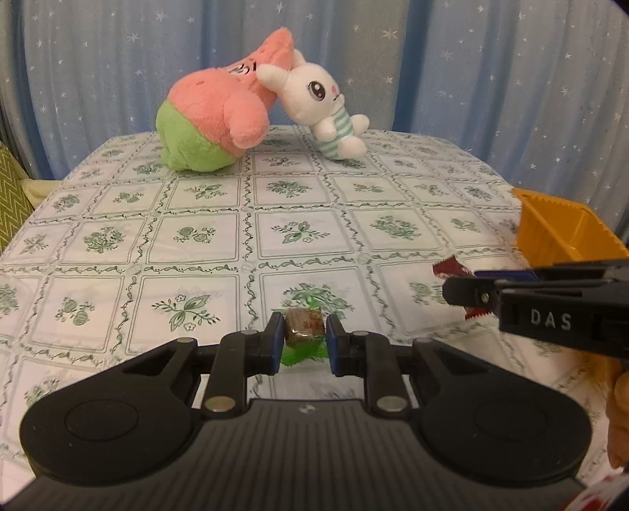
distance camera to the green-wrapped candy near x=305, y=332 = 13.7 centimetres.
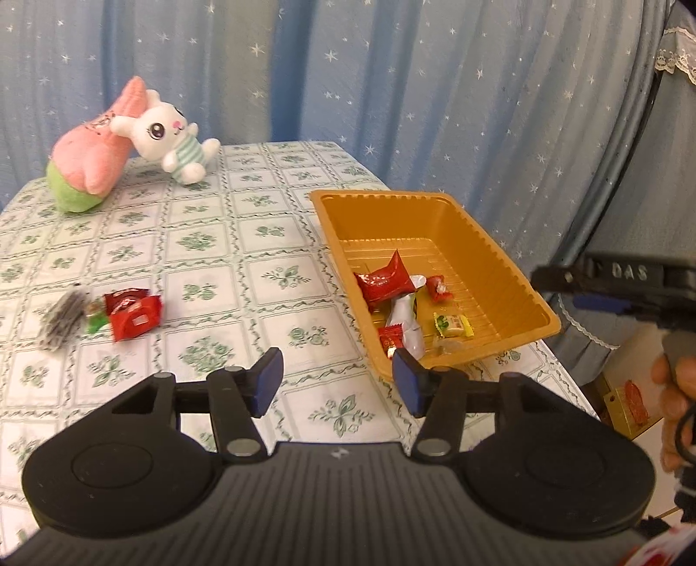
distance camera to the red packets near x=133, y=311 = 26.3 centimetres.
